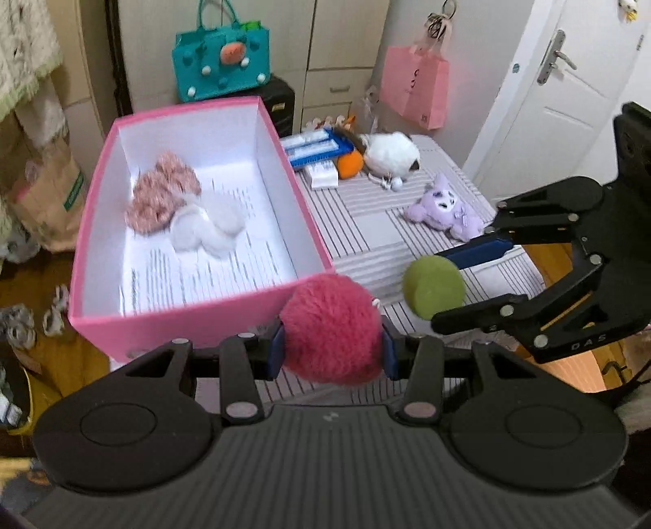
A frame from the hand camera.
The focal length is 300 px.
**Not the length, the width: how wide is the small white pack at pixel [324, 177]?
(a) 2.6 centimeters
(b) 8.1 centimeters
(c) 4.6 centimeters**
c

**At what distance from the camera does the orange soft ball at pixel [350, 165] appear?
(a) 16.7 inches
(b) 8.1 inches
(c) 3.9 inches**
a

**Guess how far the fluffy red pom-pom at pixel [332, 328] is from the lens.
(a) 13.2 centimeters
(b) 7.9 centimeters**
a

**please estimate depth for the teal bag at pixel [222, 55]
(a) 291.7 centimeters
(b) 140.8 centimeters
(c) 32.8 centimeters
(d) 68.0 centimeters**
d

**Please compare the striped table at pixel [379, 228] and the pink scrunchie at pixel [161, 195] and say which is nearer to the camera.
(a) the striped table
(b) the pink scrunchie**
b

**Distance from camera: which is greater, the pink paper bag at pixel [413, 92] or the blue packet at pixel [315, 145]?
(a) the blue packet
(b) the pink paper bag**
b

